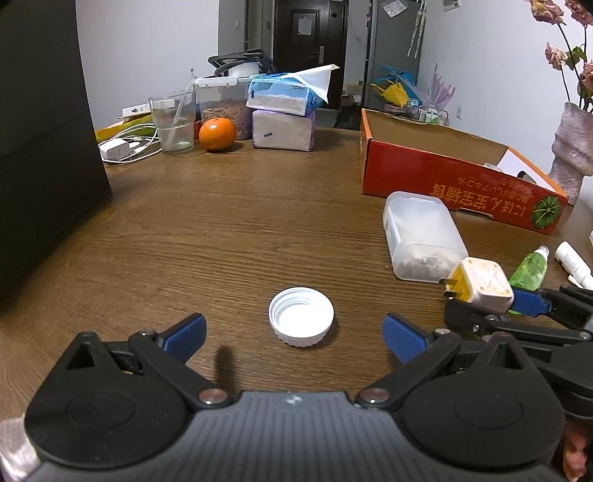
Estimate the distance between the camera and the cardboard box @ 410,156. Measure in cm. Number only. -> 28.3
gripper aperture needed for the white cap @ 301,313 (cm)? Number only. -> 4.0
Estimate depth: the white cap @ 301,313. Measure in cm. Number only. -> 17.1
